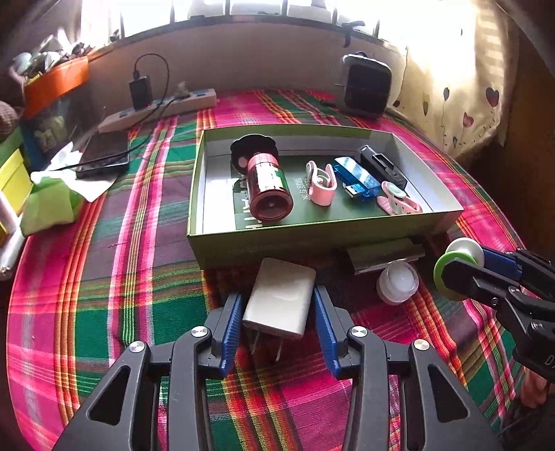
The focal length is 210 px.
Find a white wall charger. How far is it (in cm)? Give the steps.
Pixel: (281, 298)
Edges: (247, 302), (307, 318)
Apparent size = √((307 − 247)² + (318 − 302)²) = 62 px
True size ≈ 3.1 cm
Depth = focal length × true size / apparent size = 210 × 3.1 / 62 = 10.5 cm
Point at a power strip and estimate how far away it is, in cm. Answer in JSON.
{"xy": [156, 111], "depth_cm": 30.8}
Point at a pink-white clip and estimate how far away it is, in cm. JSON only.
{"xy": [399, 201], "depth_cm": 16.6}
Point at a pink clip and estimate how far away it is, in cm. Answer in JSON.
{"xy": [321, 180], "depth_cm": 17.6}
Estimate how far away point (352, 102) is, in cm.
34.5
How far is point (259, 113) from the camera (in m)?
0.328
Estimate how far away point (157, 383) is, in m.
0.060
